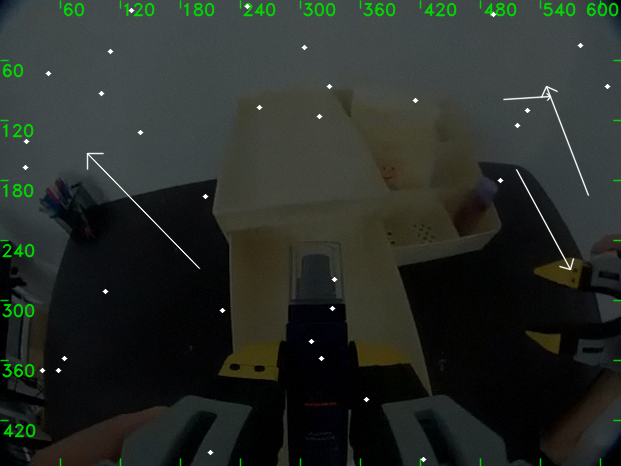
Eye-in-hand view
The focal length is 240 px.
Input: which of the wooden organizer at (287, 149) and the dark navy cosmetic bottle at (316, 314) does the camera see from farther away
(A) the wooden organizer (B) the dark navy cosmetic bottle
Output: A
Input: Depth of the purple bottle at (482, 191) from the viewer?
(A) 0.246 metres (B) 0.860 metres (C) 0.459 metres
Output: A
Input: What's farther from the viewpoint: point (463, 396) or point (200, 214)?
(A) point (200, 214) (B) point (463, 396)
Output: A
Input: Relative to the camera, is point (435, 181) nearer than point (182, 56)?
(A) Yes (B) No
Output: B
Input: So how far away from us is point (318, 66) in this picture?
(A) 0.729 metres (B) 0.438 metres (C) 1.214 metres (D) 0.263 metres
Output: D
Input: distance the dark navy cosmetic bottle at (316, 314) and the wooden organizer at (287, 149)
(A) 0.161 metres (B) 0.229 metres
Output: A
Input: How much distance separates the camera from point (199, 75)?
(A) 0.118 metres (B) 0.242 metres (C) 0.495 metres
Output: B
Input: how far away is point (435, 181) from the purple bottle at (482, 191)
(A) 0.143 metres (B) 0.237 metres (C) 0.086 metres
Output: C
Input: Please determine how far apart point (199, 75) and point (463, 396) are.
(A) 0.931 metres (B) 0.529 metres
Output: B
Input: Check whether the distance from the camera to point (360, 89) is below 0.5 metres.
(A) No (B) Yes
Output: B
